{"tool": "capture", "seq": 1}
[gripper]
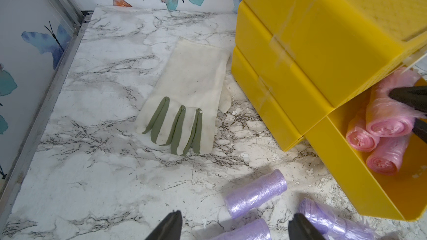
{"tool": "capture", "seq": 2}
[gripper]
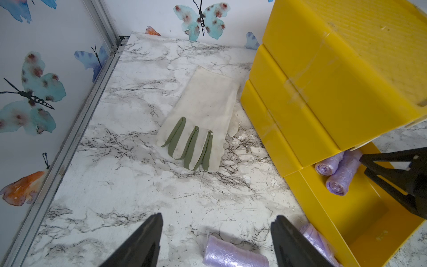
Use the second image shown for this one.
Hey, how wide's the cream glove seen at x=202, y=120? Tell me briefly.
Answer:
Roughly 5.5 in.
